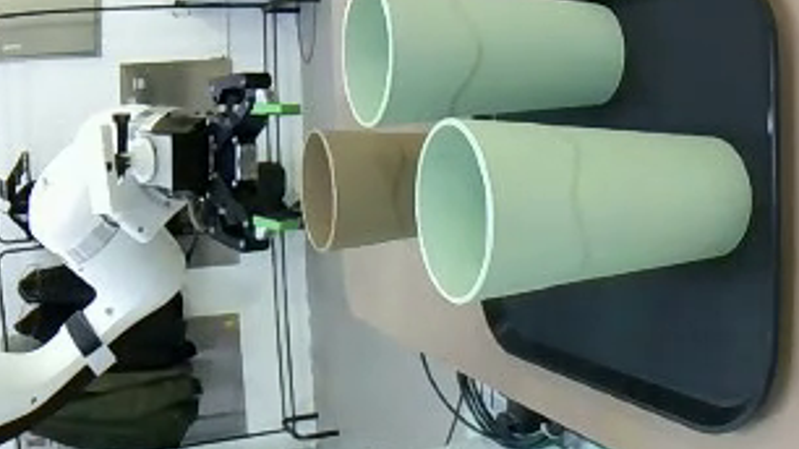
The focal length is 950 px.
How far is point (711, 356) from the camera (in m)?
0.52
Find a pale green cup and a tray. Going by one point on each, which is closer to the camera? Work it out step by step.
Pale green cup: at (523, 204), depth ≈ 41.0 cm
Tray: at (680, 343), depth ≈ 55.0 cm
Comparison: 41.0 < 55.0
Closer to the camera: pale green cup
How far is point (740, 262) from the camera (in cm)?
49.0
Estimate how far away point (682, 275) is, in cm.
54.3
